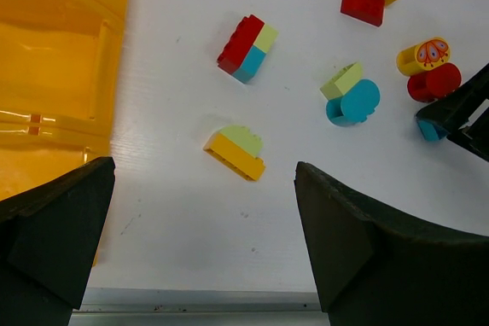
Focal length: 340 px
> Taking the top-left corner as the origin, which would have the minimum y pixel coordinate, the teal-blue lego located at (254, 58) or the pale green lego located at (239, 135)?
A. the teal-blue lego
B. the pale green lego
A.
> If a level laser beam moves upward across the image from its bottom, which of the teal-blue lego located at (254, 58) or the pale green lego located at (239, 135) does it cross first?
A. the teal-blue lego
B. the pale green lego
B.
